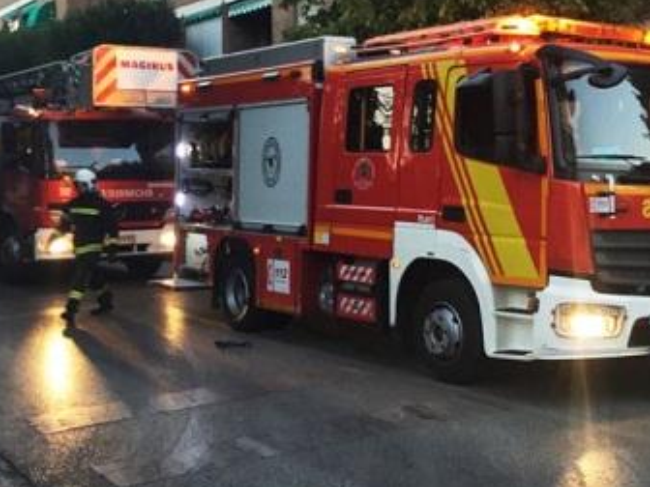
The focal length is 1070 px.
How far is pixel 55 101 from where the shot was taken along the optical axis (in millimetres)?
14988

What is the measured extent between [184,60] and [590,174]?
29.1 ft

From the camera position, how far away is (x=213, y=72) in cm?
1180

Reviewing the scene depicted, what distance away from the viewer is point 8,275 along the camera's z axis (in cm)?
1637

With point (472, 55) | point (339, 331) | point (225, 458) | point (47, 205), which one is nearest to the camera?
point (225, 458)

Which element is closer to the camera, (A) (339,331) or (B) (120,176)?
(A) (339,331)

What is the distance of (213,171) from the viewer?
11.7 m

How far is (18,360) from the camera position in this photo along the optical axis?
9785mm

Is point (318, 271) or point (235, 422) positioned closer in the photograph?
point (235, 422)

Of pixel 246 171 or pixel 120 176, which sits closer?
pixel 246 171

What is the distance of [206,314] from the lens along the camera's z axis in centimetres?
1238

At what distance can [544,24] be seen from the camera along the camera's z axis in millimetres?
7709

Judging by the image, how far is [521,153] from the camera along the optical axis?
7.45 meters

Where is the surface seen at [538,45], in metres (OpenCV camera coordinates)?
(1.53, -1.41, 7.52)

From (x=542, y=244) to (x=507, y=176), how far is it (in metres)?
0.56

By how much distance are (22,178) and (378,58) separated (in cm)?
750

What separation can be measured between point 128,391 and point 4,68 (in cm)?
2869

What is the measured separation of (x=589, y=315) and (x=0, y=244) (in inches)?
418

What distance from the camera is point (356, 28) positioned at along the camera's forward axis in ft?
46.1

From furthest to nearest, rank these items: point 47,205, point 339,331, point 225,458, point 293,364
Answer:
point 47,205
point 339,331
point 293,364
point 225,458

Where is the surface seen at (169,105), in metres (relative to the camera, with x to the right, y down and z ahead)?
(-2.19, -1.94, 14.96)

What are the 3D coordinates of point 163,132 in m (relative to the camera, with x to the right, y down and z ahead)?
(-2.30, -1.59, 15.20)

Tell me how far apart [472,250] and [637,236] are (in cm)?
122
